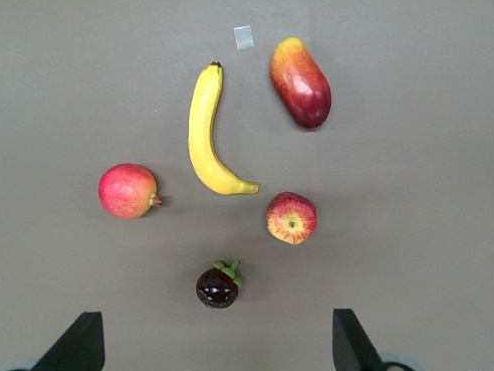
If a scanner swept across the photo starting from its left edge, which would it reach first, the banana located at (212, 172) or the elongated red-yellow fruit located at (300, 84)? the banana
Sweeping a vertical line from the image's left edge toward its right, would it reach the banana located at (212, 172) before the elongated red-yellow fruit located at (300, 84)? yes
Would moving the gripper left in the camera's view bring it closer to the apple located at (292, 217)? no
